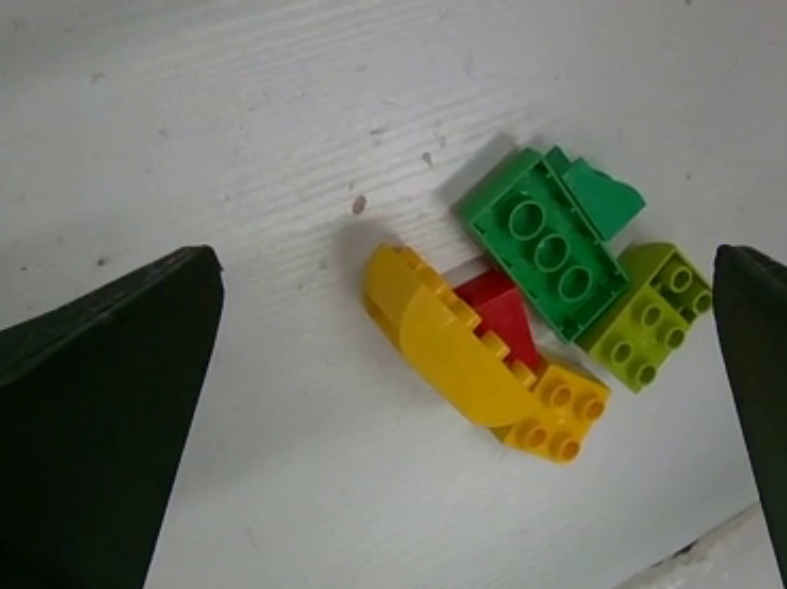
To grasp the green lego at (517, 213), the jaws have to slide right.
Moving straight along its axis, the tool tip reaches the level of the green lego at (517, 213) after 0.073 m.
